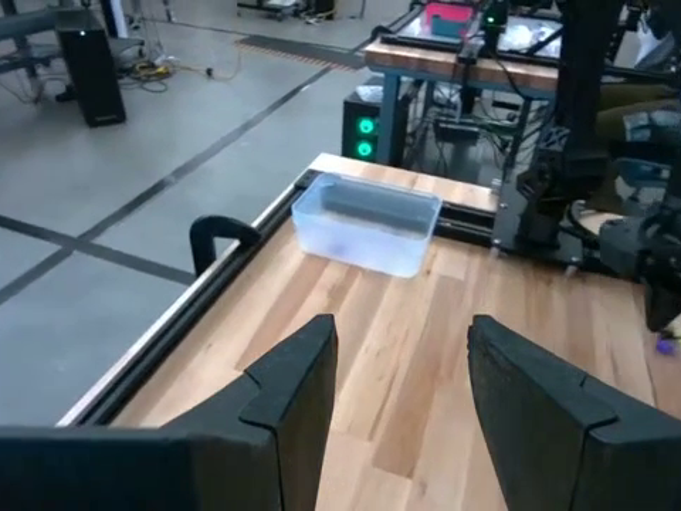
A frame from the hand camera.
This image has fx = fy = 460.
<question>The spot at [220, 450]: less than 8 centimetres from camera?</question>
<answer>Yes.</answer>
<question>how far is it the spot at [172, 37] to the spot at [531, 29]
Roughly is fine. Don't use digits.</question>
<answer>Four hundred thirteen centimetres.</answer>
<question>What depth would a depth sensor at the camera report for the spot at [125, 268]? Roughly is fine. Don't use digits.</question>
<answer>One hundred ninety-five centimetres.</answer>
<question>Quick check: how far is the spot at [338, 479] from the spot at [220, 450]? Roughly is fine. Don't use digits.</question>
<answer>Forty centimetres.</answer>
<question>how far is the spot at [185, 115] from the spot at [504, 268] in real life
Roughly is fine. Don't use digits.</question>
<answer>Three hundred eleven centimetres.</answer>
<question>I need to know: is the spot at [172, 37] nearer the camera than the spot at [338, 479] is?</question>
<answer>No.</answer>
